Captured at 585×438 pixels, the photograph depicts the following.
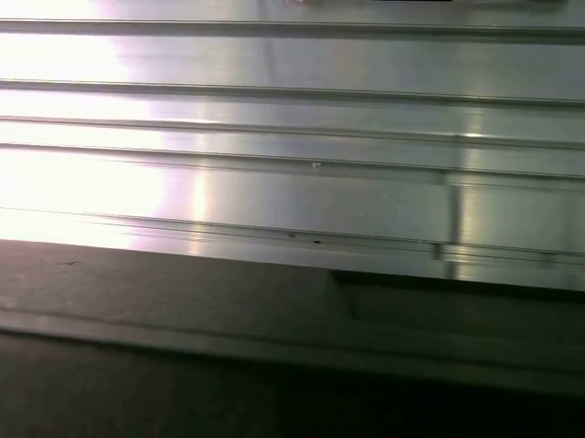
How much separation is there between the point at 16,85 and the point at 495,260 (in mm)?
310

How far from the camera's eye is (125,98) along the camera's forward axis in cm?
22.0

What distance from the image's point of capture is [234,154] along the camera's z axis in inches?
8.56

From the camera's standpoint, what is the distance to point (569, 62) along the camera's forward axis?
191mm

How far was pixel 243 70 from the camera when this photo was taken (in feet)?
0.692

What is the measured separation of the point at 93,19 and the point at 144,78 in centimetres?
4.8

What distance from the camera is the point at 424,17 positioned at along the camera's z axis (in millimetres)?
198

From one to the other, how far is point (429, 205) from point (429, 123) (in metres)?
0.046

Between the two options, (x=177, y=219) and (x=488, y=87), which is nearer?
(x=488, y=87)

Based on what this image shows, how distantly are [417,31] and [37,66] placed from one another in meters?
0.230

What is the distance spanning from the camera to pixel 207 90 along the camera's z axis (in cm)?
21.4

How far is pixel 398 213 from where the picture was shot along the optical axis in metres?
0.211

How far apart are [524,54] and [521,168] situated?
0.061m

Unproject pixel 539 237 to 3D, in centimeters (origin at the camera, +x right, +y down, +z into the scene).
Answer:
(14.0, 0.8, 20.4)

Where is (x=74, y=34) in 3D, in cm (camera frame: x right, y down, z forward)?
(-13.4, -11.6, 22.1)

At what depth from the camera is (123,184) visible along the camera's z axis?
229mm

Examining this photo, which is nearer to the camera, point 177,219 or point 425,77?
point 425,77

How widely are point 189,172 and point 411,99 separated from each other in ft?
0.449

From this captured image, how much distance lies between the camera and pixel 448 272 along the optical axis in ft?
0.689

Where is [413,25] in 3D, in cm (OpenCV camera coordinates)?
(6.6, -10.9, 19.8)

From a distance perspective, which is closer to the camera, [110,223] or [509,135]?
[509,135]
